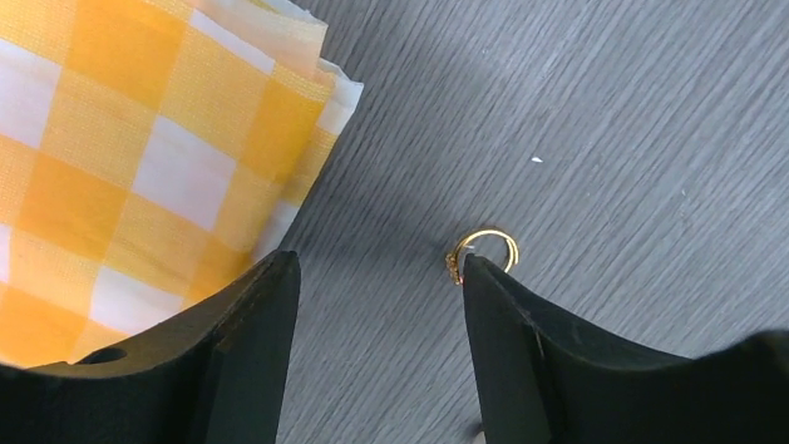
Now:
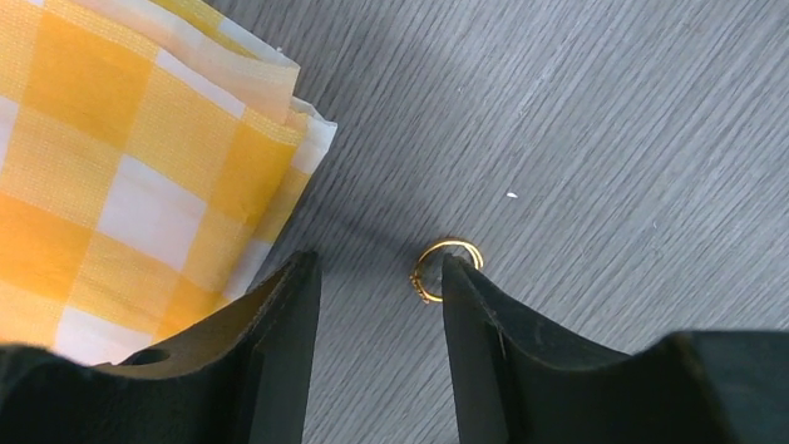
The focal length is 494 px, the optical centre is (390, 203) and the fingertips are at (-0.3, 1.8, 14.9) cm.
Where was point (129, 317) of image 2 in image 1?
[161, 279]
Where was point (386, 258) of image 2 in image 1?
[410, 223]
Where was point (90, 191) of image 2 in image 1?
[126, 151]
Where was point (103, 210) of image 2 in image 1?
[138, 170]
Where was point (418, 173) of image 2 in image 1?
[443, 137]
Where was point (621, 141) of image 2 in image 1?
[648, 104]
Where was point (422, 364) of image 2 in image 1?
[446, 335]
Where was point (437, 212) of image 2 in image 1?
[461, 177]
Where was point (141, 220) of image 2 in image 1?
[173, 180]
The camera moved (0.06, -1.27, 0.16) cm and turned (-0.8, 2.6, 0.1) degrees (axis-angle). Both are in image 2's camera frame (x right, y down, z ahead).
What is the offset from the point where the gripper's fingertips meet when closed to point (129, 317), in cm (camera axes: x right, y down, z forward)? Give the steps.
In image 1: (161, 279)
Lens distortion: small
With the camera's turn undone = (161, 279) rotated by (0.8, -2.6, -0.1) degrees = (134, 274)
Parallax in y = 274 - 317 = -43 px
Pixels from centre = 274 - 203 = 71 px
Depth = (focal length * move down - pixels from centre * move ahead) / parallax = (494 * (-1.27) - 71 * 0.16) / (-43) = (-627.38 - 11.36) / (-43) = -638.74 / (-43) = 14.9 cm
Right of the camera = (x - centre x) * depth / focal length = (129 - 390) * 14.9 / 494 = -7.9 cm
Down from the camera = (y - centre y) * depth / focal length = (317 - 203) * 14.9 / 494 = 3.4 cm
From the fingertips = (right, down, depth) - fingertips = (-7.9, 3.4, 14.9) - (-0.3, 1.8, 14.9) = (-7.6, 1.6, 0.0) cm
Would the fingertips close on that exact spot? no
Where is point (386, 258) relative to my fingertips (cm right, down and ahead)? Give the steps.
In image 1: (410, 223)
Lens distortion: small
With the camera's turn undone = (410, 223) rotated by (0.8, -2.6, -0.1) degrees = (388, 216)
Parallax in y = 216 - 258 = -42 px
Pixels from centre = 216 - 203 = 13 px
Depth = (focal length * move down - pixels from centre * move ahead) / parallax = (494 * (-1.27) - 13 * 0.16) / (-42) = (-627.38 - 2.08) / (-42) = -629.46 / (-42) = 15.0 cm
Right of the camera = (x - centre x) * depth / focal length = (386 - 390) * 15.0 / 494 = -0.1 cm
Down from the camera = (y - centre y) * depth / focal length = (258 - 203) * 15.0 / 494 = 1.7 cm
From the fingertips = (right, down, depth) - fingertips = (-0.1, 1.7, 15.0) - (-0.3, 1.8, 14.9) = (0.2, -0.1, 0.1) cm
Would the fingertips close on that exact spot? yes
